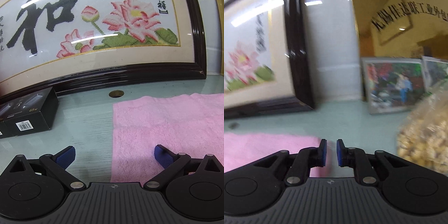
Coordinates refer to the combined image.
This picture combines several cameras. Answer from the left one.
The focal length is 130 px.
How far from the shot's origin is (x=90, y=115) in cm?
24.5

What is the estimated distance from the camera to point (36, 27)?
24.8cm

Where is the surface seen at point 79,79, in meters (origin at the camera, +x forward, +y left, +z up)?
(0.308, 0.082, 0.081)

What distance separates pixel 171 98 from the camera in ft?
0.733

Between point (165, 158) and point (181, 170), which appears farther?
point (165, 158)

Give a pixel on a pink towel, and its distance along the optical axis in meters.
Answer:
(181, 129), 0.166 meters

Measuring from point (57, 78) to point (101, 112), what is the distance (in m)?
0.164

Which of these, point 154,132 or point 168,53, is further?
point 168,53

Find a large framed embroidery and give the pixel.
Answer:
(95, 42)

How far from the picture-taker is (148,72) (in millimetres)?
303

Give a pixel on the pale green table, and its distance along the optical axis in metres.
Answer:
(86,120), 0.235 metres

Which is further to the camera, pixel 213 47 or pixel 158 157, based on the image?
pixel 213 47

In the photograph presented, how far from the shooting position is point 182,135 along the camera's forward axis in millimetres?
158

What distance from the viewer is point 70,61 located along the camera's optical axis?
296mm

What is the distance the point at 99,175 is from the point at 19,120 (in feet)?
0.598

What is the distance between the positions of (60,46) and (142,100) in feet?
0.798

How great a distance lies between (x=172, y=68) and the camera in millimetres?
296

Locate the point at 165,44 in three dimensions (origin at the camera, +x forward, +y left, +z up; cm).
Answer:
(27.9, -13.5, 17.5)

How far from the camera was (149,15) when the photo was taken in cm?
24.7

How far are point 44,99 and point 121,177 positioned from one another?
7.97 inches
